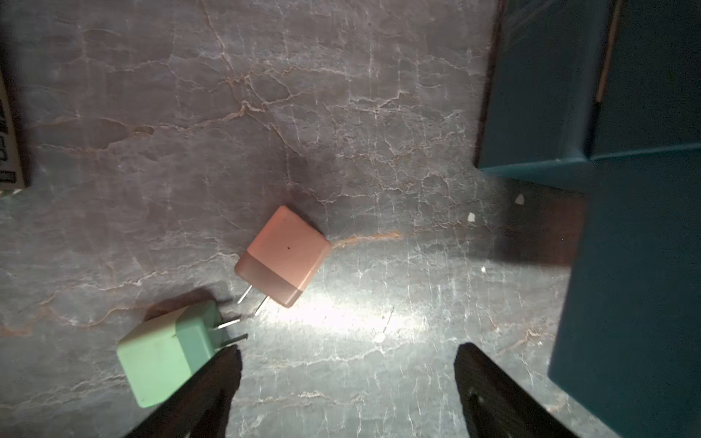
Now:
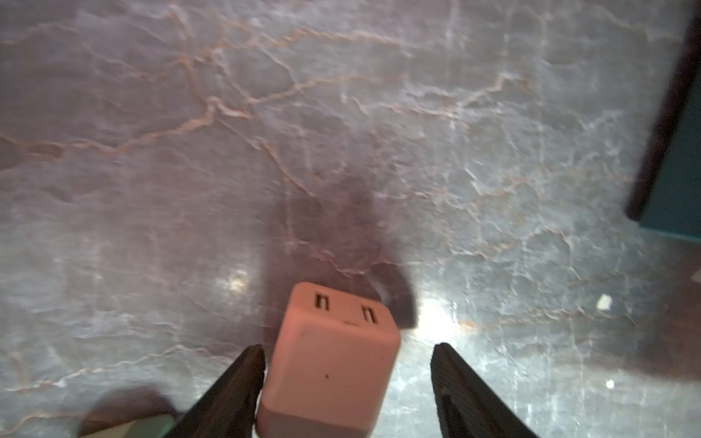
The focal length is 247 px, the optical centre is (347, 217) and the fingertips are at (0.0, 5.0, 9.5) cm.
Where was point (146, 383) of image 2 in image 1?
[196, 280]
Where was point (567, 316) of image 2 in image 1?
[452, 226]
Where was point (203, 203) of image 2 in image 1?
[238, 160]
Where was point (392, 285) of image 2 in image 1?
[350, 209]
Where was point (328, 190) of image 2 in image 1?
[310, 152]
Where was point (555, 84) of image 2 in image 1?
[426, 96]
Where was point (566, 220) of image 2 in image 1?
[442, 169]
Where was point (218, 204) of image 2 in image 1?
[246, 161]
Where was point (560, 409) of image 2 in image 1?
[457, 287]
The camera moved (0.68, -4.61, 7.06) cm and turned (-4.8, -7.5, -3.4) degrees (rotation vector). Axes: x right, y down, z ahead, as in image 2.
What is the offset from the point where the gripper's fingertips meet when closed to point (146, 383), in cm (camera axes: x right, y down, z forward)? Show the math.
Match in image 1: (196, 280)
Lens distortion: small
Corrected for the turn = (196, 280) rotated by (4.8, 7.5, 3.4) degrees = (237, 248)
Disparity in y = 248 - 383 = -135 px
Pixels from centre = 248 - 217 = 31 px
Depth = (focal length · move down - pixels from centre · move ahead) / disparity = (247 · (-4.61) - 31 · 7.06) / (-135) = (-1138.67 - 218.86) / (-135) = -1357.53 / (-135) = 10.1 cm
Right of the camera ≈ -8.3 cm
Down from the camera ≈ 6.4 cm
From the fingertips = (right, down, depth) - fingertips = (-8.3, 6.4, 10.1) - (0.0, 5.0, 9.5) = (-8.3, 1.4, 0.6) cm
If I closed now, would that point be between the fingertips? no
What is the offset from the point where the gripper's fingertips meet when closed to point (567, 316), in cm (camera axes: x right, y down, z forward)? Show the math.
Match in image 1: (452, 226)
Lens distortion: small
Corrected for the turn = (452, 226) rotated by (4.8, 7.5, 3.4) degrees = (492, 213)
Disparity in y = 213 - 316 = -103 px
Pixels from centre = 213 - 217 = -4 px
Depth = (focal length · move down - pixels from centre · move ahead) / disparity = (247 · (-4.61) - (-4) · 7.06) / (-103) = (-1138.67 - (-28.24)) / (-103) = -1110.43 / (-103) = 10.8 cm
Right of the camera ≈ 9.7 cm
Down from the camera ≈ 4.1 cm
From the fingertips = (right, down, depth) - fingertips = (9.7, 4.1, 10.8) - (0.0, 5.0, 9.5) = (9.7, -0.9, 1.3) cm
If I closed now, would that point be between the fingertips? no
